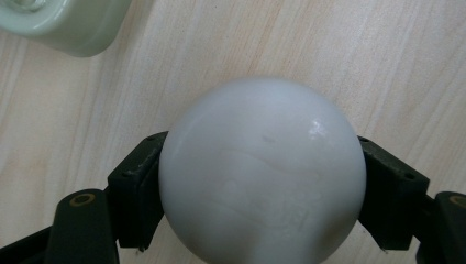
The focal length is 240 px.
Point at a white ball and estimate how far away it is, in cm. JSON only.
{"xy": [263, 172], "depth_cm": 6.7}
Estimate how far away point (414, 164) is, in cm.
12.1
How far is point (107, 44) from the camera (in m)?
0.118
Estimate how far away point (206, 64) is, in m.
0.119
